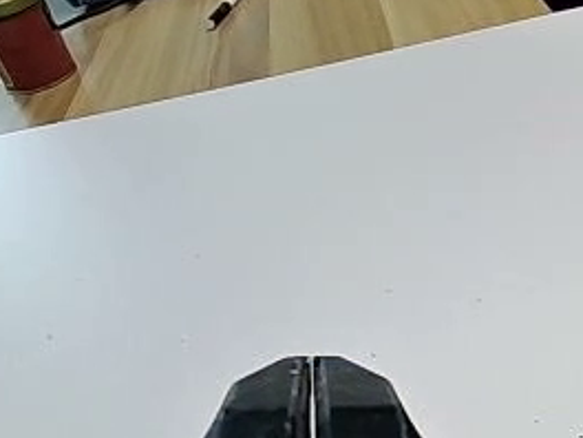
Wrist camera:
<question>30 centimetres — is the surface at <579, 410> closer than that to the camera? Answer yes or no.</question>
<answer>yes</answer>
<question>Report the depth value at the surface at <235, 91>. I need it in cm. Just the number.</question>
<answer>41.3</answer>
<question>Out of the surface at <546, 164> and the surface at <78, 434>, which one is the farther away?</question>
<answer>surface at <546, 164></answer>
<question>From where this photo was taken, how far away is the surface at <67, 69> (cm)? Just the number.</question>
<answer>54.2</answer>
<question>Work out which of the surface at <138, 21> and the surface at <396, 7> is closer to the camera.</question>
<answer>surface at <396, 7></answer>
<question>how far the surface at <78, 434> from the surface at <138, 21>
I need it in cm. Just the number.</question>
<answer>45.7</answer>
